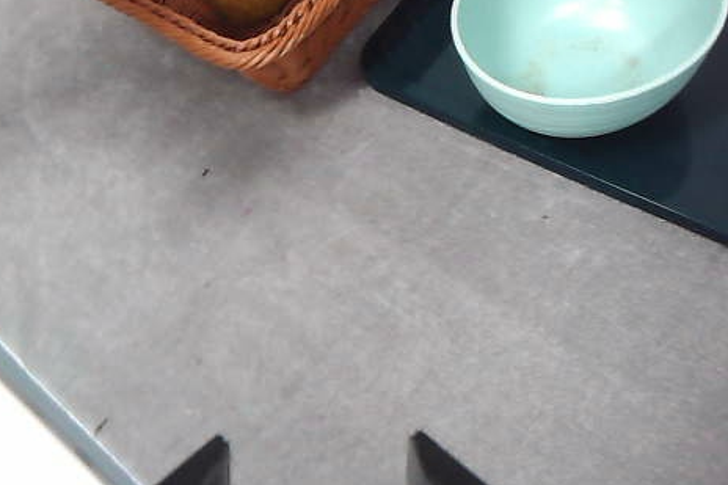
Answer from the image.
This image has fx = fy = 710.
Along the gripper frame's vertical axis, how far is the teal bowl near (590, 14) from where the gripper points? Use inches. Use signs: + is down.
-2.8
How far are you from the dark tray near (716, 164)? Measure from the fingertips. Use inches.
11.7
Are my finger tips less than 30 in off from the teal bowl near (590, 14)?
yes
